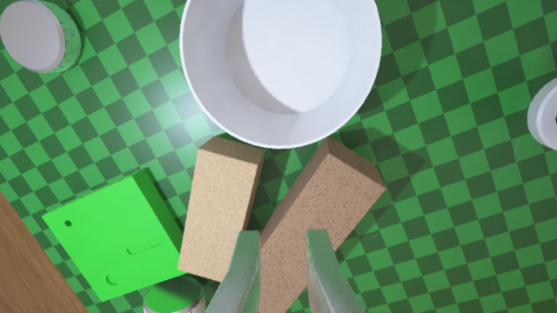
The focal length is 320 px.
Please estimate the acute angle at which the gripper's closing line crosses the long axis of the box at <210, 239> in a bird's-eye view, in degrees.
75

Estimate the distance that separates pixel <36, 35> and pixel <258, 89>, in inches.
11

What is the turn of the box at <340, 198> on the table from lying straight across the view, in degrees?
59

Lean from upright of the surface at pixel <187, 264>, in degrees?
90

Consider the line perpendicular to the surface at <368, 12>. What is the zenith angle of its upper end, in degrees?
81

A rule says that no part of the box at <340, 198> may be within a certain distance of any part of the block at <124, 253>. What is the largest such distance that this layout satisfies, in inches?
3

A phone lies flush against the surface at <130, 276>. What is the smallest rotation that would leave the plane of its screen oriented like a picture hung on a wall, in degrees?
90

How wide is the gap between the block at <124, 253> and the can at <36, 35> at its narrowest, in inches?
6

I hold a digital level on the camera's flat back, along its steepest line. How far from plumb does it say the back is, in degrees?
71

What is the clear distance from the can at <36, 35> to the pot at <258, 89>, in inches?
7

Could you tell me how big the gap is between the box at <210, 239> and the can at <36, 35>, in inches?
8

